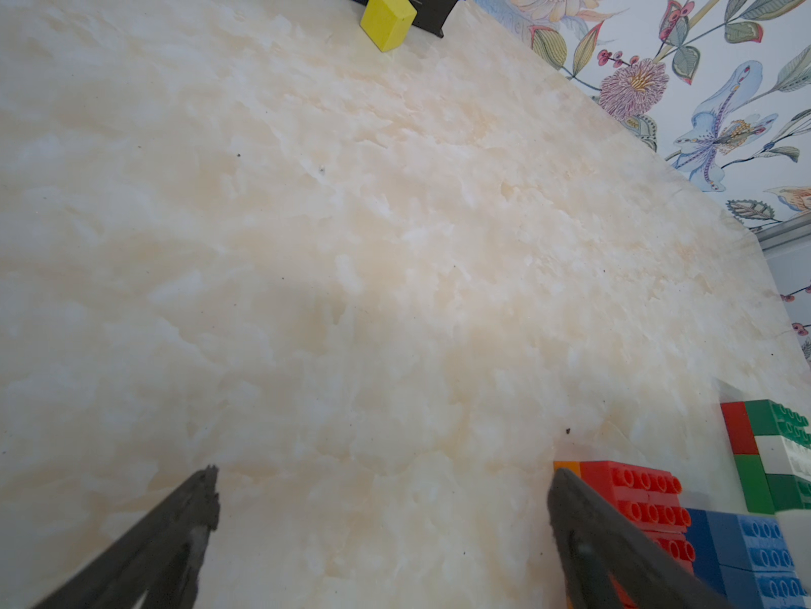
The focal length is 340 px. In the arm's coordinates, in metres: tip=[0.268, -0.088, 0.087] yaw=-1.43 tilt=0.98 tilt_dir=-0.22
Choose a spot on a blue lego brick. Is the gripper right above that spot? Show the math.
Blue lego brick: pixel (756, 590)
Going straight down, the gripper lands at: (307, 478)
Error right in the image ≈ 0.289 m
Error up in the image ≈ -0.066 m
Image right, in the arm's axes = (cos(yaw), sin(yaw)) = (cos(-1.43), sin(-1.43)) = (0.140, -0.990)
Image up, in the arm's axes = (-sin(yaw), cos(yaw)) = (0.990, 0.140)
Move = error right · image right + error up · image up = 0.289 · (0.140, -0.990) + (-0.066) · (0.990, 0.140) = (-0.025, -0.295) m
New position = tip + move = (0.268, -0.088) + (-0.025, -0.295) = (0.243, -0.383) m
Distance to move = √((-0.025)² + (-0.295)²) = 0.296 m
Lined up (within 0.02 m)? 0.296 ≥ 0.02, so no
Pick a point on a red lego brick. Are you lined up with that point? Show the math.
Red lego brick: pixel (735, 411)
Going straight down, the gripper lands at: (307, 478)
Error right in the image ≈ 0.436 m
Error up in the image ≈ 0.048 m
Image right, in the arm's axes = (cos(yaw), sin(yaw)) = (cos(-1.43), sin(-1.43)) = (0.140, -0.990)
Image up, in the arm's axes = (-sin(yaw), cos(yaw)) = (0.990, 0.140)
Move = error right · image right + error up · image up = 0.436 · (0.140, -0.990) + 0.048 · (0.990, 0.140) = (0.109, -0.425) m
New position = tip + move = (0.268, -0.088) + (0.109, -0.425) = (0.377, -0.513) m
Distance to move = √(0.109² + (-0.425)²) = 0.439 m
Lined up (within 0.02 m)? 0.439 ≥ 0.02, so no
